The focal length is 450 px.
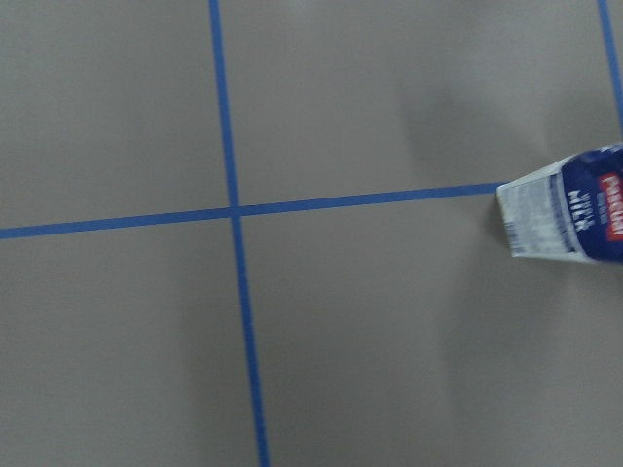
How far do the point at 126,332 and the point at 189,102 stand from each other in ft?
0.77

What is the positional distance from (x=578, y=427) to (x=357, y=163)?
31.5 cm

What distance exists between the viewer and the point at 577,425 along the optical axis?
40.8 cm

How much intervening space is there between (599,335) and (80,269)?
0.50 m

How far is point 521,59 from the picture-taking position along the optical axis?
0.44 meters

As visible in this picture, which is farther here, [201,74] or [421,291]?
[201,74]

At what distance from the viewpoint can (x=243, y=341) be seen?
1.418 feet

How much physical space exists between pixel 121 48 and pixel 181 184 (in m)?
0.16

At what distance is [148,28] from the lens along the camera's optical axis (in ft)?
1.52

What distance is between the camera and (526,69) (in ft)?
1.43

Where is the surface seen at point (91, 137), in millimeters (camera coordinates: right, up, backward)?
(-223, 100, -458)

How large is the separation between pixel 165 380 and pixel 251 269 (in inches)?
5.30

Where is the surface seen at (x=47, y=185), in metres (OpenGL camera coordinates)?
(-0.267, 0.051, -0.457)

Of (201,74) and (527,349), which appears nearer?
(527,349)

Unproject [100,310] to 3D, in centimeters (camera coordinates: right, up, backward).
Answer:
(-20.7, -7.3, -44.3)

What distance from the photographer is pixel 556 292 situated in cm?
41.8

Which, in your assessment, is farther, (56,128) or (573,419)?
(56,128)

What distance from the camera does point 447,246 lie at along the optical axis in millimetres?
428

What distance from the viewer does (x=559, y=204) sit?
338 millimetres

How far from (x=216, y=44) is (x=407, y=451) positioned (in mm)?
435

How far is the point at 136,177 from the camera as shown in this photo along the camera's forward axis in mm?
452
